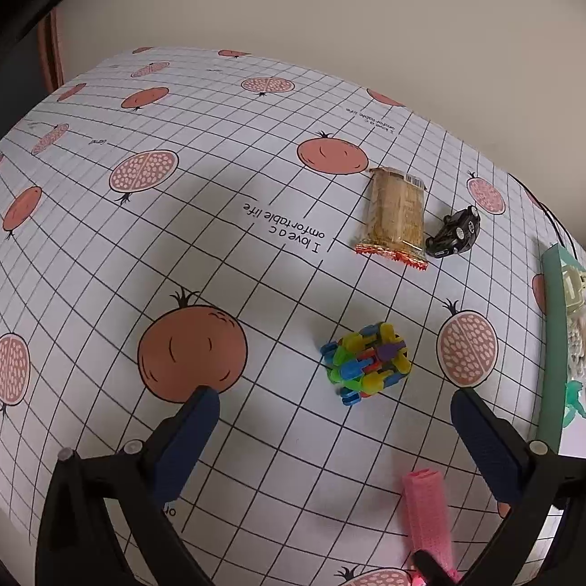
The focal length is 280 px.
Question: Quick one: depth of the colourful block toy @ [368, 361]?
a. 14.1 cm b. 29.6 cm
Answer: a. 14.1 cm

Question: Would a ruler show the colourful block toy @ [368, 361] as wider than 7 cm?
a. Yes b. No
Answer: b. No

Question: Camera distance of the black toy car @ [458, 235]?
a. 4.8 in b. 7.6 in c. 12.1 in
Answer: b. 7.6 in

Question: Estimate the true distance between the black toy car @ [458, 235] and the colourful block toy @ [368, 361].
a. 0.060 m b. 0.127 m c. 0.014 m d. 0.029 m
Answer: b. 0.127 m

